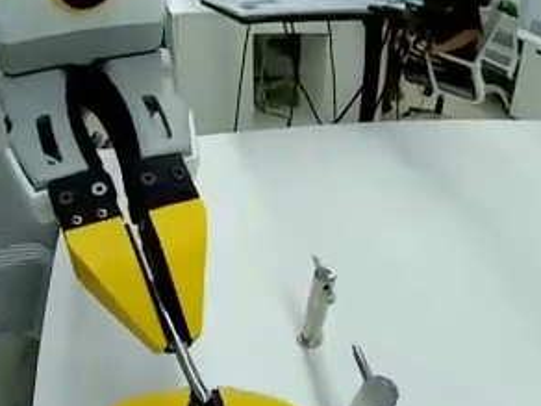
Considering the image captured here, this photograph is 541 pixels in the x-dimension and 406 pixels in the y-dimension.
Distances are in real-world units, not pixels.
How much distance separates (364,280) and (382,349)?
0.068m

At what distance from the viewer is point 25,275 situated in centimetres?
30.4

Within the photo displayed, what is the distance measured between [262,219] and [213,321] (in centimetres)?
12.8

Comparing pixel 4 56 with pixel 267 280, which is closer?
pixel 4 56

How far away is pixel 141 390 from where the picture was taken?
0.216 metres

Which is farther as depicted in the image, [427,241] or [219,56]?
[219,56]

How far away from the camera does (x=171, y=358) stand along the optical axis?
23.9 cm

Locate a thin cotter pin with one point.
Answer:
(186, 364)

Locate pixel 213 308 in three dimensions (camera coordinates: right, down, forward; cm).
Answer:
(-4.0, 7.8, 28.0)

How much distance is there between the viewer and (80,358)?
0.229 m

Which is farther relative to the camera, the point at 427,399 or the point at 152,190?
the point at 427,399

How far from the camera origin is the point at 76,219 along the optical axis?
4.63 inches

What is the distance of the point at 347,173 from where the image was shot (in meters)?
0.457

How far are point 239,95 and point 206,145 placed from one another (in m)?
1.515

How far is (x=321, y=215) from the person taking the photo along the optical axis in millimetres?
382

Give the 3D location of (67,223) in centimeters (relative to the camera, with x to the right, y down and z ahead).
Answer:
(-6.6, 0.6, 11.6)

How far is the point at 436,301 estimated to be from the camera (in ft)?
0.974

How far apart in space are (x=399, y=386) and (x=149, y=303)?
0.194 meters
